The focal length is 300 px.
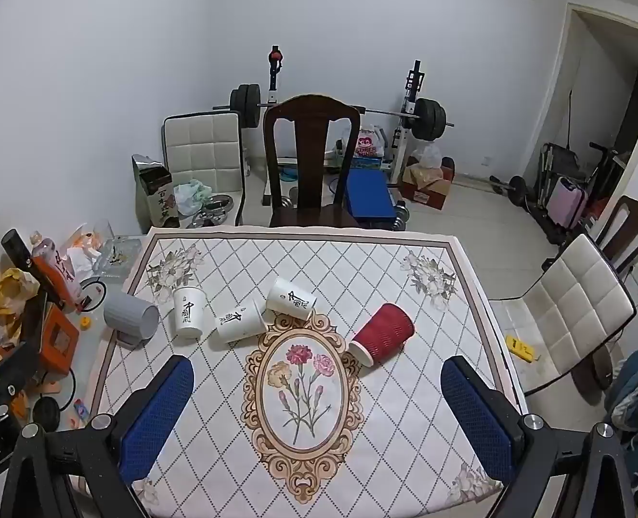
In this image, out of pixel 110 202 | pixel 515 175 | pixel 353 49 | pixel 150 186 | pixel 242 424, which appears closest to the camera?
pixel 242 424

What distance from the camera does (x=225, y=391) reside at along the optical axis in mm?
481

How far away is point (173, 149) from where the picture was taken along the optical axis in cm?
129.6

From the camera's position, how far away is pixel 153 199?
106.3 centimetres

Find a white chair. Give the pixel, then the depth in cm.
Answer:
(570, 312), 80.8 cm

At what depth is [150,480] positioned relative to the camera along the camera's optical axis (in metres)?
0.337

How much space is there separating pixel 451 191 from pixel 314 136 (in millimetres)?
1780

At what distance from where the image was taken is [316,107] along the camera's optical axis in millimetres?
1154

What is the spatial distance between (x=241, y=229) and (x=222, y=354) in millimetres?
370

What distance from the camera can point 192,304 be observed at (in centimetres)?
53.9

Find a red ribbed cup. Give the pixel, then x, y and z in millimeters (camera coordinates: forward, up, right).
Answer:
(382, 334), at (515, -134, 115)

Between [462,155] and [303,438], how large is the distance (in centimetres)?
279.7

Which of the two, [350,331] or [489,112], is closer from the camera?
[350,331]

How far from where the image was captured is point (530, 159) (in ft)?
7.840

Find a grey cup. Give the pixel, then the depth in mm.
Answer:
[132, 319], 486 mm

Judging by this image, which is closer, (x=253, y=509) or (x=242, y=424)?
(x=253, y=509)

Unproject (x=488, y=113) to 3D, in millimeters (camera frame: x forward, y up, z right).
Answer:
(2157, 1354, 1548)

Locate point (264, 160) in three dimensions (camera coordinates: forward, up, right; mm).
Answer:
(2506, 873, -479)

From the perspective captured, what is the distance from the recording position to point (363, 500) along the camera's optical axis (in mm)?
356

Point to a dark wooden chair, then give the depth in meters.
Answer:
[312,163], 1.296 meters

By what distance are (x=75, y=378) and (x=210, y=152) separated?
3.888ft

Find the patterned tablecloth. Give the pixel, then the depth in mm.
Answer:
(368, 451), 420 mm
